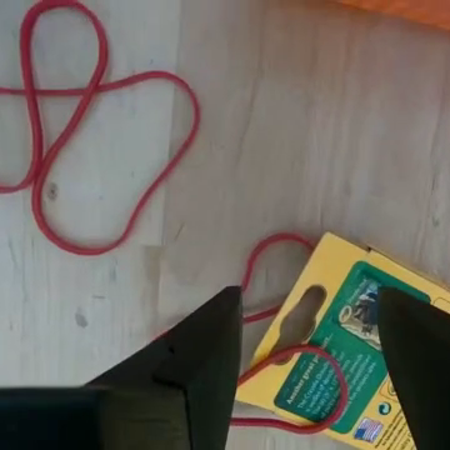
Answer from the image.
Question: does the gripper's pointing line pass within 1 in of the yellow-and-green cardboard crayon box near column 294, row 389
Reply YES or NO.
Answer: NO

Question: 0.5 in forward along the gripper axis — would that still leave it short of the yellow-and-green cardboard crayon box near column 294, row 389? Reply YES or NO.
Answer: YES

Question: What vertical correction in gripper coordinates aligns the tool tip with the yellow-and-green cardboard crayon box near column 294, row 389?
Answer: down by 2.1 in

